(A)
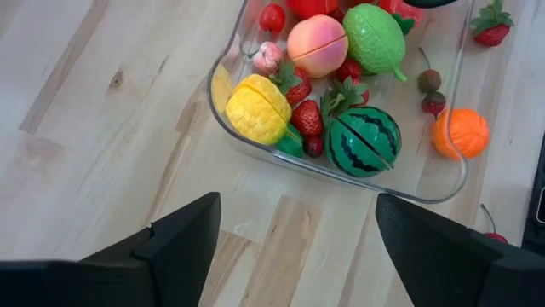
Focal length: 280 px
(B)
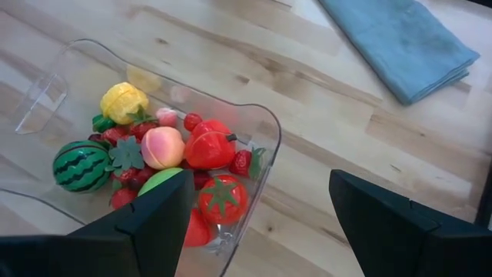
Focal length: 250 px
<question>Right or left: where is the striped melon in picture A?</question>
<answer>right</answer>
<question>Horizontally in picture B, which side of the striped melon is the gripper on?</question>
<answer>right</answer>
